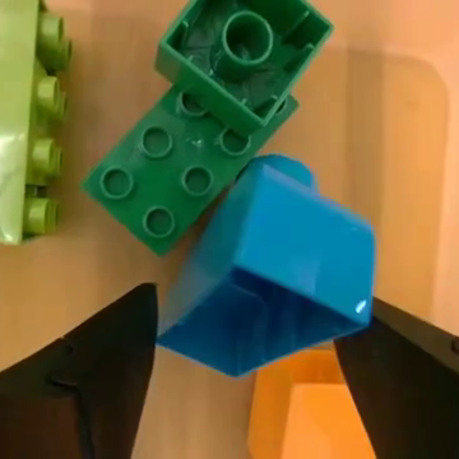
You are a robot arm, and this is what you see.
Which side of the light green brick at (1, 121), right or left in the camera view, faces away from the blue brick at (270, 270)?
=> left
If the arm must grab whichever item is horizontally nearer the left edge of the image, which does it take, the light green brick at (1, 121) or the blue brick at (270, 270)?
=> the light green brick
If you pan a magnifier upward starting at the photo's bottom edge, which of the blue brick at (270, 270) or the light green brick at (1, 121) does it pass over first?
=> the blue brick
Counting pixel rows from the top of the image, which of the light green brick at (1, 121) or the blue brick at (270, 270) has the lower row index?
=> the light green brick
